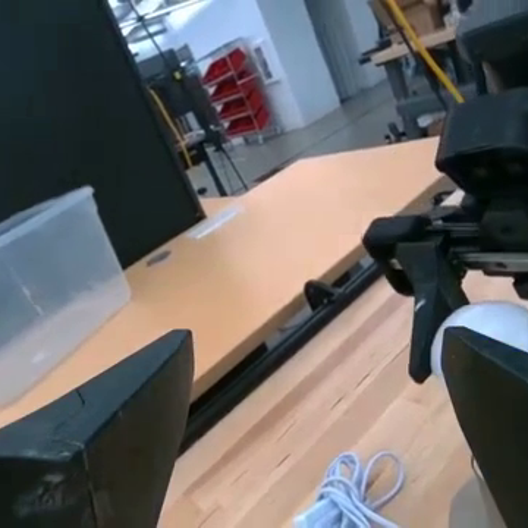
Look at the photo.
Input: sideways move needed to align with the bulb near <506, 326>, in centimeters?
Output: Laterally, the bulb near <506, 326> lies away from the gripper tips by 10.0 cm to the right.
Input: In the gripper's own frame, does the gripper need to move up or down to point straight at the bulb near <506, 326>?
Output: In the tool frame, pointing straight at the bulb near <506, 326> requires the gripper to move down.
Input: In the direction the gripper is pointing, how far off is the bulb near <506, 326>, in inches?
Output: The forward distance from the fingertips along the approach axis to the bulb near <506, 326> is 4.1 in.
